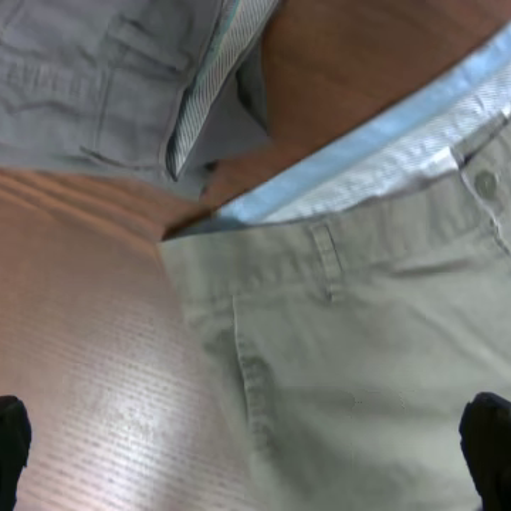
Is the cloth at 501,283 to your left, gripper-wise?

No

Along the approach vector, what's the offset from the TCP to the cloth at 501,283? In centimeters, please.

19

